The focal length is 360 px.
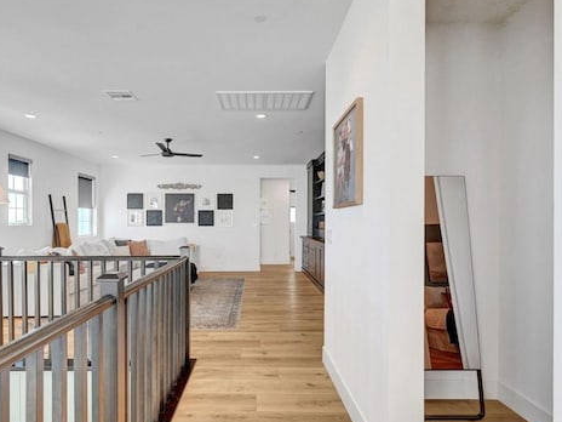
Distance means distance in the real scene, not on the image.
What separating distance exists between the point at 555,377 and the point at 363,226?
1.23 metres

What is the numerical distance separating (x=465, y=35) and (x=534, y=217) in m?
1.29

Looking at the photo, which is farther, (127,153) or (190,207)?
(190,207)

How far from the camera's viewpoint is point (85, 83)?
138 inches

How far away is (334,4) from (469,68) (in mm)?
1024

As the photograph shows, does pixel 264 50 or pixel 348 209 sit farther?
pixel 264 50

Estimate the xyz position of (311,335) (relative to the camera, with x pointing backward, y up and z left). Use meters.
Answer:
(-3.90, -1.35, -0.32)

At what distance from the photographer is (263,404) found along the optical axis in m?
2.39

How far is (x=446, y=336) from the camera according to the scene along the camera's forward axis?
2.41 metres

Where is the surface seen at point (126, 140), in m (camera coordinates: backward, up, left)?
(-5.95, 1.19, 2.62)

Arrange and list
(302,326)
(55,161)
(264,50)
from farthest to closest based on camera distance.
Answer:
(55,161) > (302,326) > (264,50)

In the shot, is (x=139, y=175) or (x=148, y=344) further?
(x=139, y=175)

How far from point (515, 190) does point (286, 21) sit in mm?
1877

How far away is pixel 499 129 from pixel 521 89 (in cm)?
27

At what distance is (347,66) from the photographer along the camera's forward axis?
250 cm

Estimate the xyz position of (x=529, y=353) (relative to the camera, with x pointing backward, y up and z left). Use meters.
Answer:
(-2.30, -0.87, -1.51)

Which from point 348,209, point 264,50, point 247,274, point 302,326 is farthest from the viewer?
point 247,274

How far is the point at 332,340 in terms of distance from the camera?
288cm

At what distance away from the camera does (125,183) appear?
8715 millimetres

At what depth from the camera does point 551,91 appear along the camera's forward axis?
2.20 metres

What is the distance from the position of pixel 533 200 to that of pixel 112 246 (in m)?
6.51

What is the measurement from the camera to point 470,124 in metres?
2.58

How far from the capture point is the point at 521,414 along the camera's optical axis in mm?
2331
